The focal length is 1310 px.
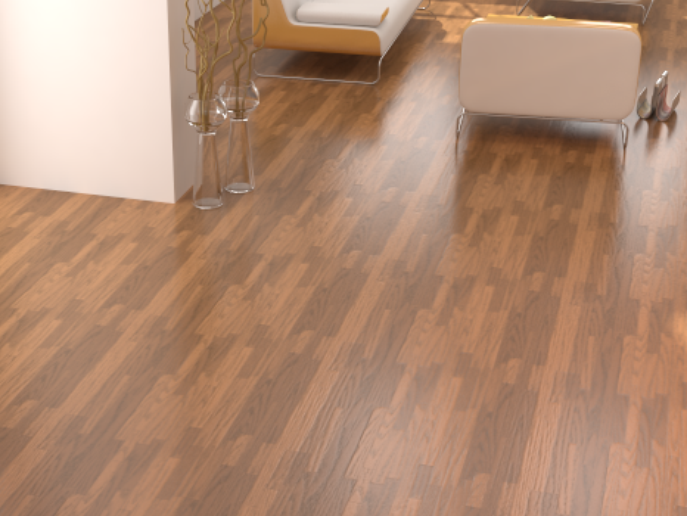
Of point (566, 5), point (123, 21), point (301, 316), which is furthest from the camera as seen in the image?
point (566, 5)

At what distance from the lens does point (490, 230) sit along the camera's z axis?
6.06 meters

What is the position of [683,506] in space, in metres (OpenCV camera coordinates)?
(1.04, 0.77, 4.11)

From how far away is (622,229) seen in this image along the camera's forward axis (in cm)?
610

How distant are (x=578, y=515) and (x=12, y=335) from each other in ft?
7.48

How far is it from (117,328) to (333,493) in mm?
1385

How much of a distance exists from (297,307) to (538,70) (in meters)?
2.36

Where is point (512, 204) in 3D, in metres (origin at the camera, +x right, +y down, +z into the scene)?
(0.81, -0.26, 6.36)

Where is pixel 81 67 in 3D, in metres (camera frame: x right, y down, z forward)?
(-1.24, -0.90, 6.12)

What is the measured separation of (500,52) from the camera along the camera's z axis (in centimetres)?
694

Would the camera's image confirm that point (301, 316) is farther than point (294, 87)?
No

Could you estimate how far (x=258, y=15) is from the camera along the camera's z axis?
810 cm

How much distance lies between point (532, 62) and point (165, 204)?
210 centimetres

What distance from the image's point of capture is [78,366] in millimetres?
4809

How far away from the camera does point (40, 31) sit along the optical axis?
240 inches

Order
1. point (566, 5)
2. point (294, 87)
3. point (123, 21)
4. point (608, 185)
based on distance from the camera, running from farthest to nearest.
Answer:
1. point (566, 5)
2. point (294, 87)
3. point (608, 185)
4. point (123, 21)

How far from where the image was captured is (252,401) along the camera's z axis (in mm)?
4609

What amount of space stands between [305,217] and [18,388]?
1933 mm

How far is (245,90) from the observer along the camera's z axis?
6217 mm

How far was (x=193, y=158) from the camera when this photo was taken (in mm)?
6493

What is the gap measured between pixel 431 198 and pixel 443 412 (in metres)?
2.01

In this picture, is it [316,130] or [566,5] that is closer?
[316,130]

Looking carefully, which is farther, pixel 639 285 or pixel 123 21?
pixel 123 21
